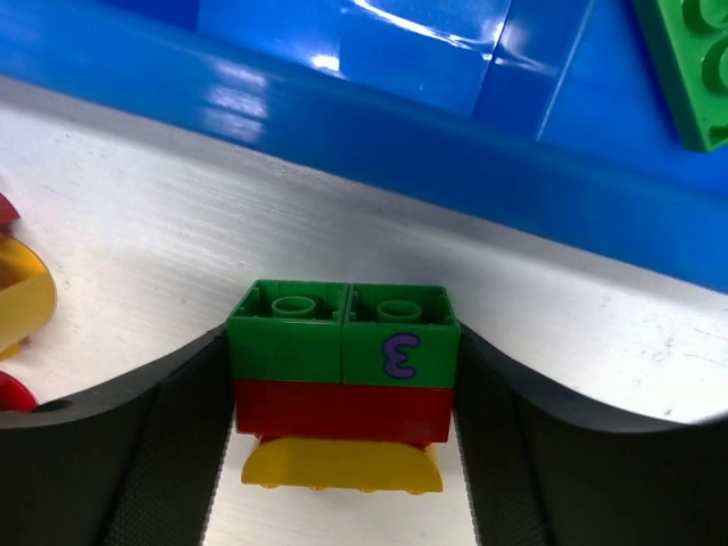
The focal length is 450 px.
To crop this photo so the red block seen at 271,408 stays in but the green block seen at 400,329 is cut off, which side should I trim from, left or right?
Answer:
Right.
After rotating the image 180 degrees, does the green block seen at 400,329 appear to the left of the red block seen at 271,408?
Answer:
Yes.
